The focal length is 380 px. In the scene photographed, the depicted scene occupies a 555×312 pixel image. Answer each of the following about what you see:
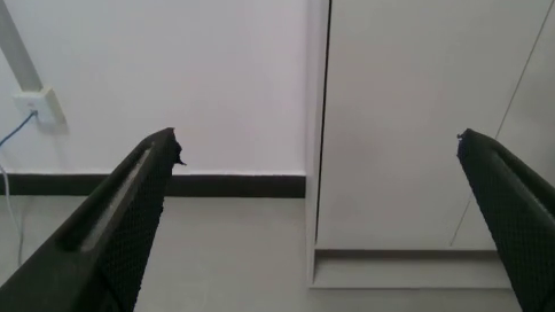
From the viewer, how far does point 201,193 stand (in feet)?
2.544

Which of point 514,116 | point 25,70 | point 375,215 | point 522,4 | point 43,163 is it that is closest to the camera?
point 522,4

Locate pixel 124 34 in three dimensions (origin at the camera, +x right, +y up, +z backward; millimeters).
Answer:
(-243, 191, -595)

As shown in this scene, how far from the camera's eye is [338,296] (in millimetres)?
638

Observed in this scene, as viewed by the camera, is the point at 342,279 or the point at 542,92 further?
the point at 342,279

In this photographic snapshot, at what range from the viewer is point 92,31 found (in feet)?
1.947

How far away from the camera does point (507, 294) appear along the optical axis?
63.7 centimetres

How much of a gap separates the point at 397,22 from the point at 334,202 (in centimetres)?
24.7

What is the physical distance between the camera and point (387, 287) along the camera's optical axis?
25.30 inches

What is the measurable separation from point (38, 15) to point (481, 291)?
86.0 cm

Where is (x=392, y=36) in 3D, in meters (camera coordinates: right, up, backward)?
(0.112, 0.117, -0.361)

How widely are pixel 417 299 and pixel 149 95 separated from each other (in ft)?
1.914

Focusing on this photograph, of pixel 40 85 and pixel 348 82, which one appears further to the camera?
pixel 40 85

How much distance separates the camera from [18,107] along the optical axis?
65.4 centimetres

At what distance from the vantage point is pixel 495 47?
0.367 metres

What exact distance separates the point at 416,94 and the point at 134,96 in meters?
0.479

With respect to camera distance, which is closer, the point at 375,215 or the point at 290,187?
the point at 375,215

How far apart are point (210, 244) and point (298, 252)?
0.167 m

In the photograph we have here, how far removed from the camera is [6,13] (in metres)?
0.574

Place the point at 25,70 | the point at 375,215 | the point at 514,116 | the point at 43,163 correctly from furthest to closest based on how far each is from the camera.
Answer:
the point at 43,163, the point at 25,70, the point at 375,215, the point at 514,116

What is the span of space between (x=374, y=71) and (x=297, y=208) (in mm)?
433

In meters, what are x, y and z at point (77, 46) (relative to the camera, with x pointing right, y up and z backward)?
(-0.323, 0.176, -0.608)

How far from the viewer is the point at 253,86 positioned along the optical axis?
0.645 metres
